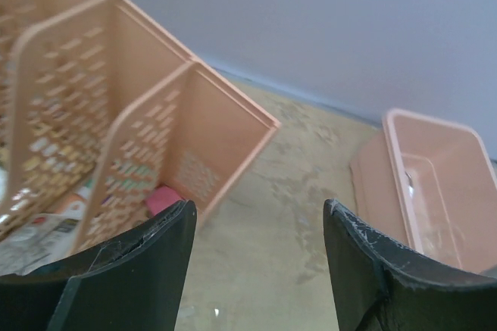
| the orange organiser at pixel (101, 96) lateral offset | Left 168 millimetres. |
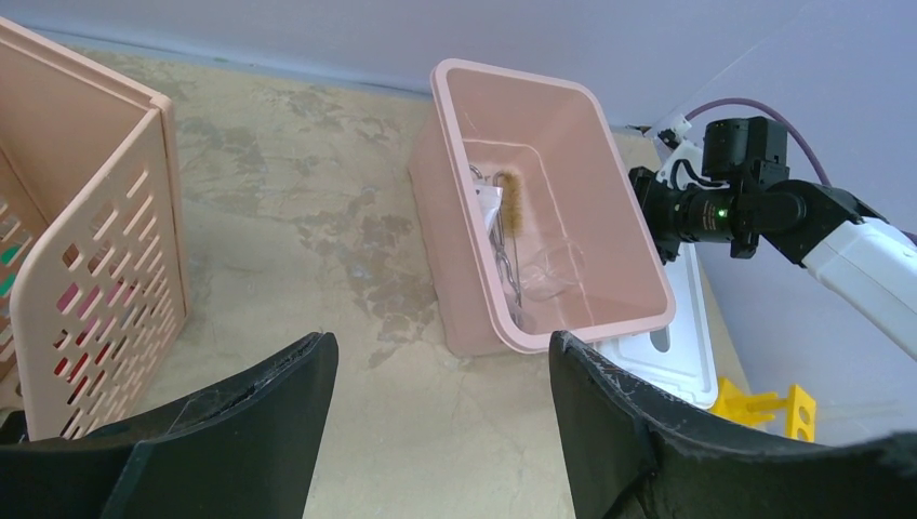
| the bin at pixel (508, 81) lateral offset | Right 54 millimetres. |
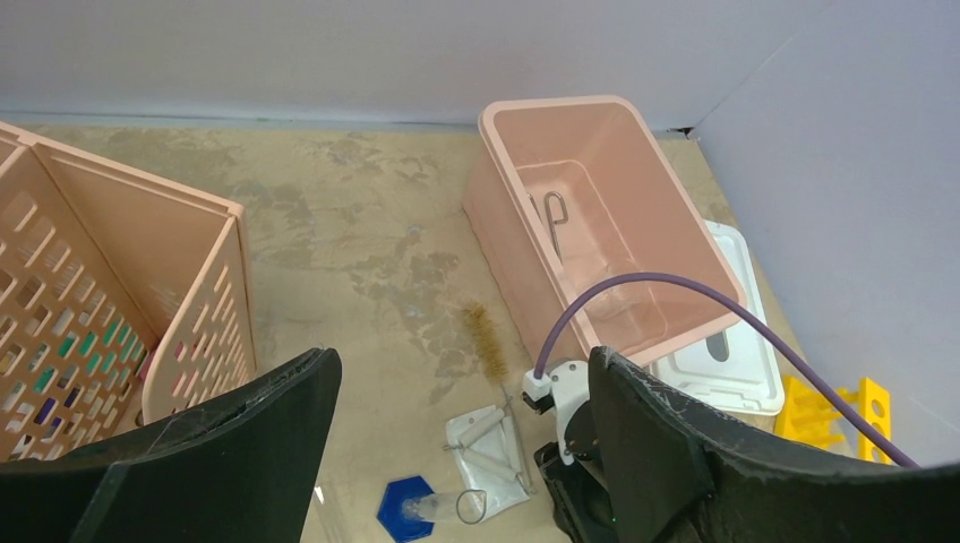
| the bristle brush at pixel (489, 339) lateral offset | Right 11 millimetres. |
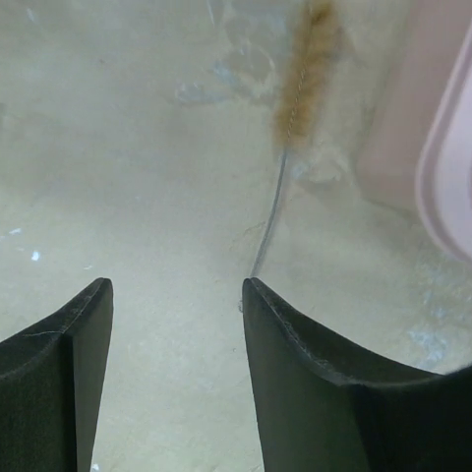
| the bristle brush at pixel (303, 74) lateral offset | Right 78 millimetres. |
